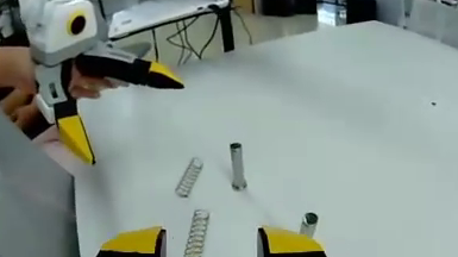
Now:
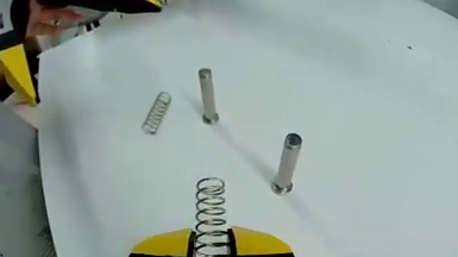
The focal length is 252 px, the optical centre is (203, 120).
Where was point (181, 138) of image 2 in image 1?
[211, 202]
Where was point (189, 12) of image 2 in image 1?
[223, 71]
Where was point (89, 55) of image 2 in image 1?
[126, 106]
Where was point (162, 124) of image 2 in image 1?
[194, 187]
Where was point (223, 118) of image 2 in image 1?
[250, 186]
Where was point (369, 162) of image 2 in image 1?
[382, 229]
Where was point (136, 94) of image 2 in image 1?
[170, 154]
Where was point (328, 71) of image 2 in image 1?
[353, 137]
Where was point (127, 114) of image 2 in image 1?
[162, 174]
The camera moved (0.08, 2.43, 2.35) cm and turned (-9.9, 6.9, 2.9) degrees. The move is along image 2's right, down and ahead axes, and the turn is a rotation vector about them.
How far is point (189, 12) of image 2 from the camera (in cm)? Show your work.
Same point in image 1: (223, 71)
Lens distortion: too large to triangulate
Estimated depth ≈ 51.9 cm
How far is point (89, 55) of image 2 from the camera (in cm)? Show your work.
Same point in image 1: (126, 106)
Lens distortion: too large to triangulate
Estimated depth ≈ 42.1 cm
